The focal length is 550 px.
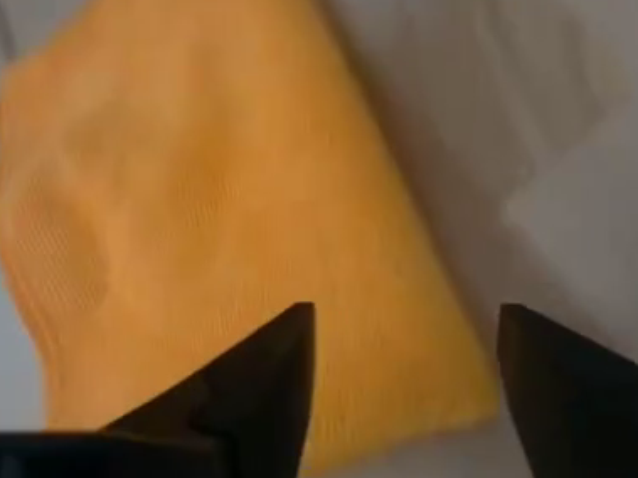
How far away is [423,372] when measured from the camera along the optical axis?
0.446 feet

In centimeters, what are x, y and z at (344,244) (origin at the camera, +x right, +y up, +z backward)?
(0.7, -0.2, -15.1)

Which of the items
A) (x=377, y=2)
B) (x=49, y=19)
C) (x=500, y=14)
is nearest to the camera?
(x=500, y=14)

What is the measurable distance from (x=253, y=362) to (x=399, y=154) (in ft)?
0.317

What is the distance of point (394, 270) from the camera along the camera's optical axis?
143 millimetres

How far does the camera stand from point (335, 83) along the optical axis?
0.548 ft

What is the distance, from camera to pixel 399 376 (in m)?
0.138

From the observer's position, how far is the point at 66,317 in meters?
0.213

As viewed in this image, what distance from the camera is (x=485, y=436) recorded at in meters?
0.130

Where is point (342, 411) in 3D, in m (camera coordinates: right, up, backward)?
(0.006, -0.045, -0.143)

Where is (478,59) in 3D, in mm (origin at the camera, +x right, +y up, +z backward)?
(45, 50, -149)

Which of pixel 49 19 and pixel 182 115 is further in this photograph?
pixel 49 19

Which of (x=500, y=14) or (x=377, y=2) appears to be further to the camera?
(x=377, y=2)

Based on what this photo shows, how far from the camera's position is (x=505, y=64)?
0.144m

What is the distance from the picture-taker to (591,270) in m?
0.123

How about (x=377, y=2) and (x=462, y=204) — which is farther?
(x=377, y=2)

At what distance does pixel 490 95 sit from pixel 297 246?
0.226 ft

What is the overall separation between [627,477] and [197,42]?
189 millimetres

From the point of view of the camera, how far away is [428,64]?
0.158 metres

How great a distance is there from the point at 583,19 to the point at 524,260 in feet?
0.210

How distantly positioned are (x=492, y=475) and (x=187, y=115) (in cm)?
15.0

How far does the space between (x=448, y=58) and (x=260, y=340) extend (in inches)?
4.22

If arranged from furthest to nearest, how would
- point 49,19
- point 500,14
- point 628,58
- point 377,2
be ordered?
1. point 49,19
2. point 377,2
3. point 500,14
4. point 628,58
